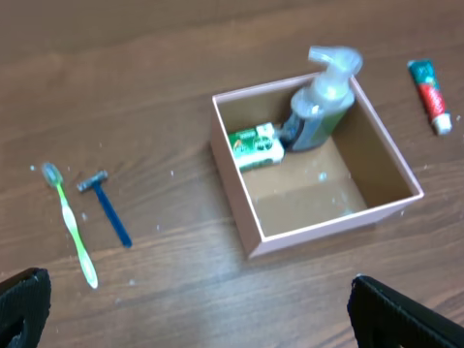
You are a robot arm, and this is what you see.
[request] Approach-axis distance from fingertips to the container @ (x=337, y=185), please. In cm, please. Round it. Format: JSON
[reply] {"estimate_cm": 33}
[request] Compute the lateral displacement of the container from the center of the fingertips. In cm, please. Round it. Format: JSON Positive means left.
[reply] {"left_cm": -20}
